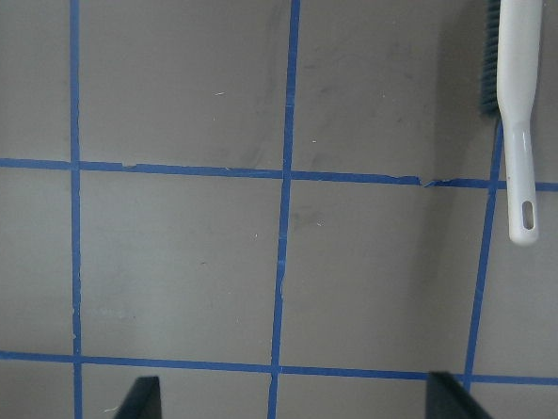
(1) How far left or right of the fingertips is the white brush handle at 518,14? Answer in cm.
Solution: right: 23.7 centimetres
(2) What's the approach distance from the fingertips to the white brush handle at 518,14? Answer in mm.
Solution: 287 millimetres
